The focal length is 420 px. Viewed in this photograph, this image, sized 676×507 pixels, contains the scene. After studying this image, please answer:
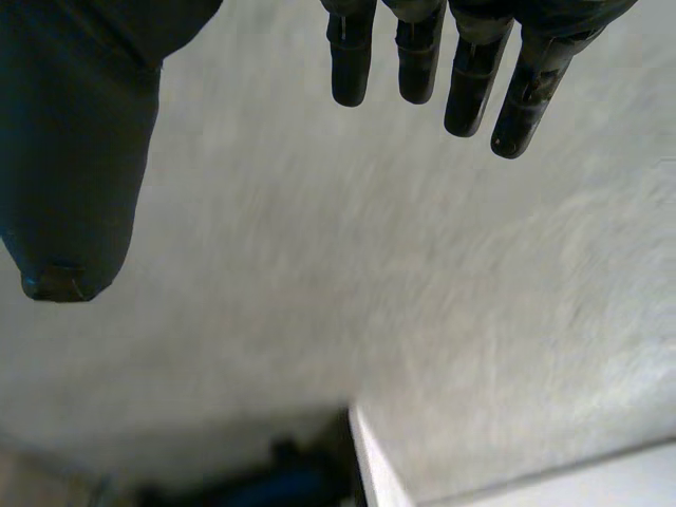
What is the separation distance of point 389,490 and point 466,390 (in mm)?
367

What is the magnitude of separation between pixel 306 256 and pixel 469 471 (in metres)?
1.28

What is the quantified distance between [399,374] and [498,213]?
19.88 inches

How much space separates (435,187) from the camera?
678mm

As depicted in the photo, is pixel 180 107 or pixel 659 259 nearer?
pixel 180 107

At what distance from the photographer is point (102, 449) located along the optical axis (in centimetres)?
109.0

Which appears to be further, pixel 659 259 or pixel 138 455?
pixel 138 455

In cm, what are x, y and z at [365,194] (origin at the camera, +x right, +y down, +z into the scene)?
(5.1, -8.8, 66.8)

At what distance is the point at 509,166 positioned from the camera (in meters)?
0.66

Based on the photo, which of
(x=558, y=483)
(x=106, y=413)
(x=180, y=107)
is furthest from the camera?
(x=558, y=483)

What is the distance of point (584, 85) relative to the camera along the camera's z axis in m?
0.58

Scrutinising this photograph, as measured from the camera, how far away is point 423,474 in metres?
1.50

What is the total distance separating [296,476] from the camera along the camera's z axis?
127.1 centimetres

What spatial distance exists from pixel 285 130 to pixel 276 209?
0.442 ft

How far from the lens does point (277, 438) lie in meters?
1.18

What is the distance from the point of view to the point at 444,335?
3.140ft

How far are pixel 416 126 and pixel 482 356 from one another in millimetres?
668

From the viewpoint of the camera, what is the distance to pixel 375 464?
1.11 meters

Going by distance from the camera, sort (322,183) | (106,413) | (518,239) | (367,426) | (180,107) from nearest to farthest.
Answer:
(180,107) < (322,183) < (518,239) < (106,413) < (367,426)

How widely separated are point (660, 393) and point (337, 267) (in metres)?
1.21

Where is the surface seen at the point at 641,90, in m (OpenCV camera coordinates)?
(0.443, -0.231, 0.594)

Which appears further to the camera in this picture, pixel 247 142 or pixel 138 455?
pixel 138 455

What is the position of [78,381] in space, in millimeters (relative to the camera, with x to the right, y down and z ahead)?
(-546, 282, 881)
